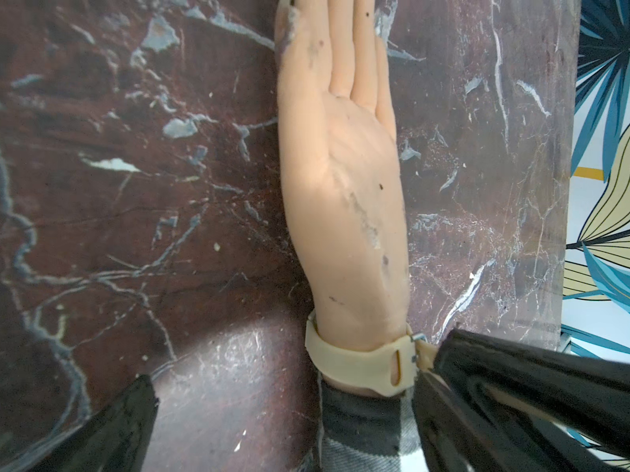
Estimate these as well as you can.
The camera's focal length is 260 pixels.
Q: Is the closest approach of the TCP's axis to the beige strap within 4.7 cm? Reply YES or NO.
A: YES
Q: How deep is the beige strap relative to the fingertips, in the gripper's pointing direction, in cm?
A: 1.2 cm
